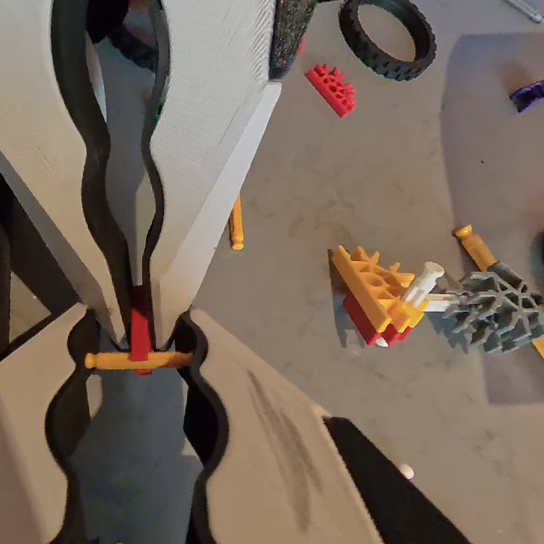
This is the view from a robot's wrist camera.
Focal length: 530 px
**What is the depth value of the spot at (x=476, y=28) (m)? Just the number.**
0.310

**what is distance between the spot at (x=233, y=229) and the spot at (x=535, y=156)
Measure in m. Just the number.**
0.169

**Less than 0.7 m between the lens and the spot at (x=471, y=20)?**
yes

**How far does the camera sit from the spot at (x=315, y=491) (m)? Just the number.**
0.078

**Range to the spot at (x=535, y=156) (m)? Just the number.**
0.291

